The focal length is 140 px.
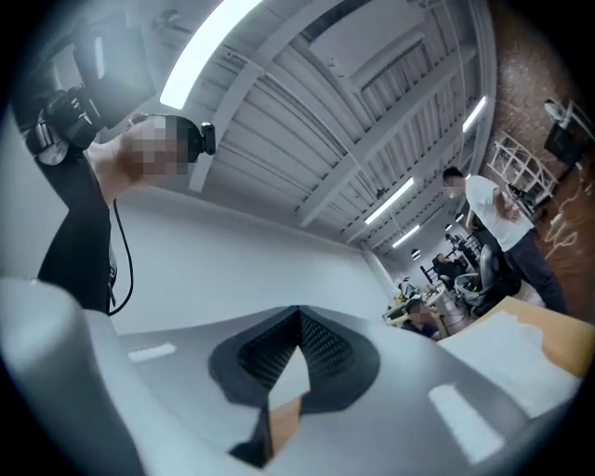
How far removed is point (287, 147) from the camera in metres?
1.60

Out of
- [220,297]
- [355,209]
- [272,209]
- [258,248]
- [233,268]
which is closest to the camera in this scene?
[220,297]

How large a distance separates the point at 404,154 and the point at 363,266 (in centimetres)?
293.8

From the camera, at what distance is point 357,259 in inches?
146.64

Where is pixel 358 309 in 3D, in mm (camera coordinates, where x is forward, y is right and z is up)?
(2180, 1047, -1260)

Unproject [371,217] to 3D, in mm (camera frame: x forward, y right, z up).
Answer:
(2415, 1356, 375)

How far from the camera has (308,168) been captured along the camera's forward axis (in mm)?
1944

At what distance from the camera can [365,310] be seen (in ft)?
7.58

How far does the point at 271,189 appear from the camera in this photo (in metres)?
2.01

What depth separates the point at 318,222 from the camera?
302.4 cm

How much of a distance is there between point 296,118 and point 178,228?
1.75 metres

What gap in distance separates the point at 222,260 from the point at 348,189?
7.859 feet

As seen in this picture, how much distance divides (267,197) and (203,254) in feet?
4.23

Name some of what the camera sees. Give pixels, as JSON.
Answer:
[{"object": "counter", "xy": [566, 338]}, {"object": "cloth", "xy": [507, 358]}]

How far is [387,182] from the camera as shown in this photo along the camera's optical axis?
2.70m

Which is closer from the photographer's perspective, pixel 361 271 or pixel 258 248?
pixel 258 248

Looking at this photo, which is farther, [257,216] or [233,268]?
[257,216]

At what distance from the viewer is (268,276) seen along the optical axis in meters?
1.50
